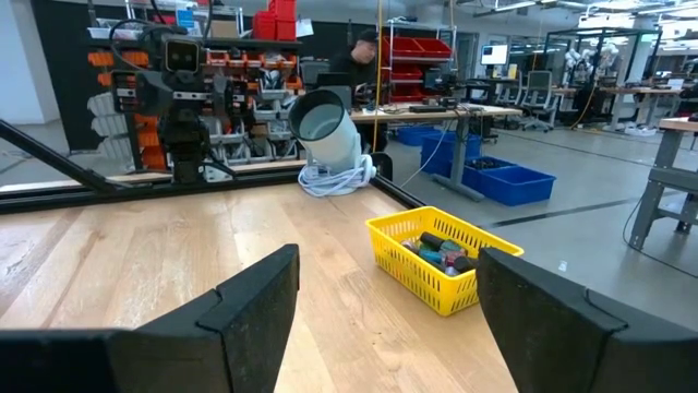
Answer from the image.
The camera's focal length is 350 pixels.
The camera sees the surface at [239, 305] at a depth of 0.07 meters.
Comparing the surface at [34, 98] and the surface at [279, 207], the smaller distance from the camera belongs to the surface at [279, 207].
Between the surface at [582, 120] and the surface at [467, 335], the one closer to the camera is the surface at [467, 335].
